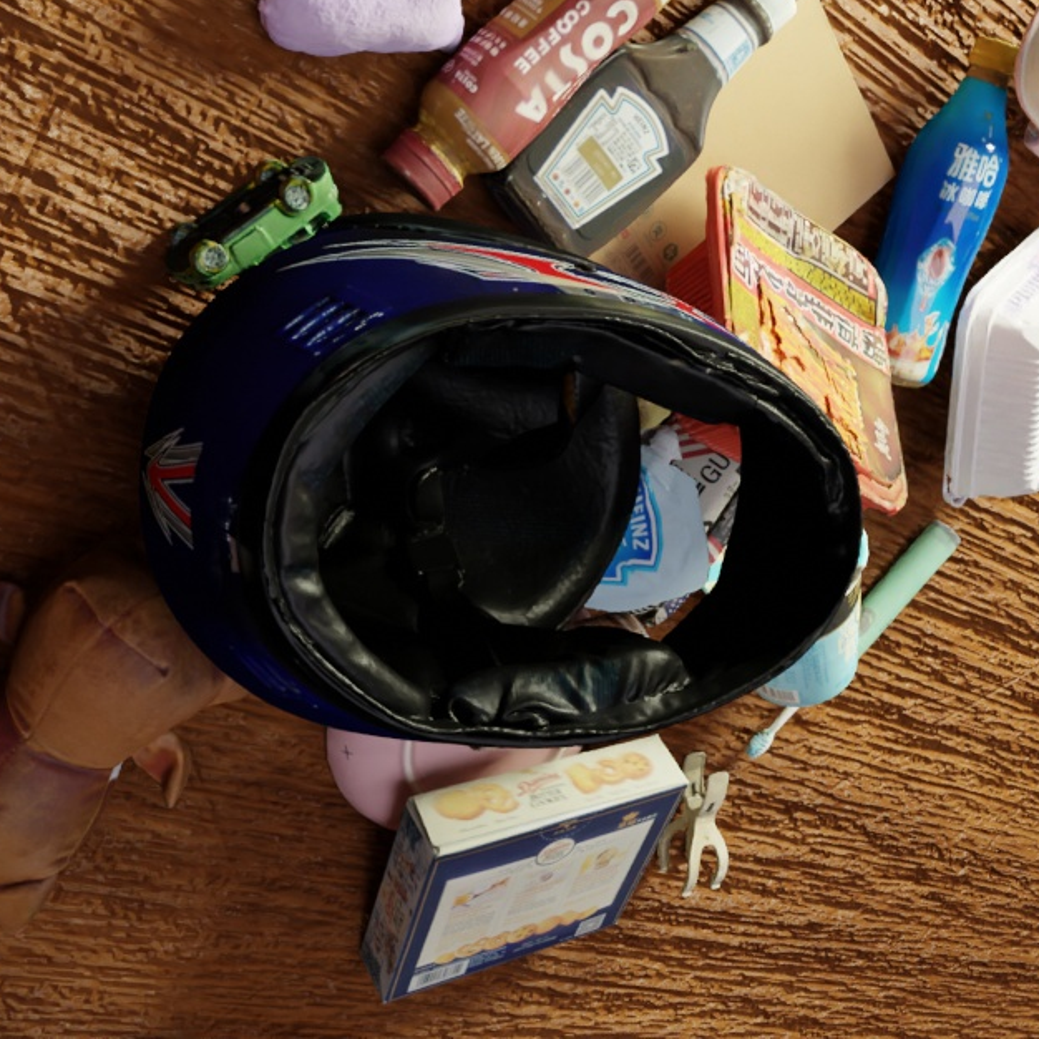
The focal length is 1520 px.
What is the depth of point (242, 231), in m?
0.723
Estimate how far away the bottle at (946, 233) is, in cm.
95.9
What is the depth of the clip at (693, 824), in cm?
111.7
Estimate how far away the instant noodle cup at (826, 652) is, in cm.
102.3
